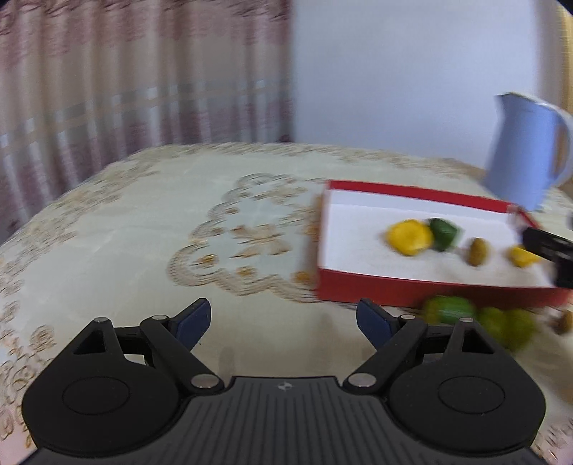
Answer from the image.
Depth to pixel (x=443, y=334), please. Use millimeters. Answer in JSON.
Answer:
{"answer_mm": 83}
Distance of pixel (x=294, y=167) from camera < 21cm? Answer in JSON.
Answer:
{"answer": false}
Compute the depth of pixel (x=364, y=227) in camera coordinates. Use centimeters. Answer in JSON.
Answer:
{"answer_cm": 31.2}
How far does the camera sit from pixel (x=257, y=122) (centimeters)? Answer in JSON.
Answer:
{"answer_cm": 120.1}
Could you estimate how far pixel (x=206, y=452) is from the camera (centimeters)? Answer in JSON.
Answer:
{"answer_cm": 3.7}
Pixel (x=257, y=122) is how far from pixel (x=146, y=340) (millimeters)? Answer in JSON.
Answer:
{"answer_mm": 1269}
